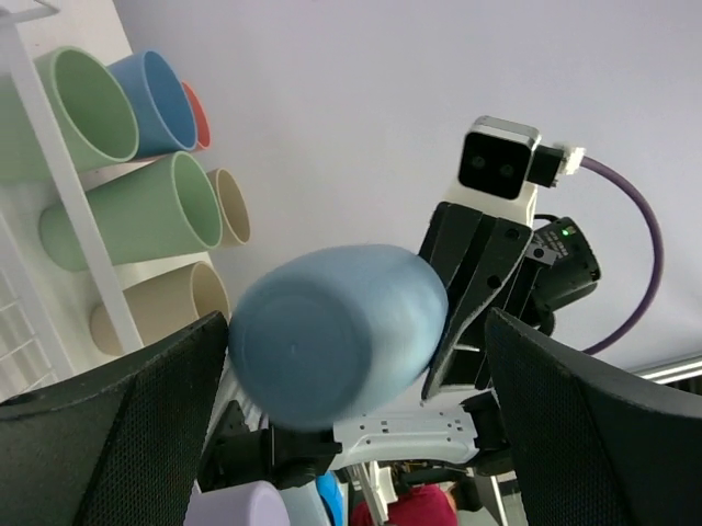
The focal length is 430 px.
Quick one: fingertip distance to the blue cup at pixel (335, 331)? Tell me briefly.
It measures 0.015 meters.
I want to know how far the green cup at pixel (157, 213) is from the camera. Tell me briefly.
Somewhere near 0.336 meters.
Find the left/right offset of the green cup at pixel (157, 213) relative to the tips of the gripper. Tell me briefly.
For the green cup at pixel (157, 213): 0.155 meters left.
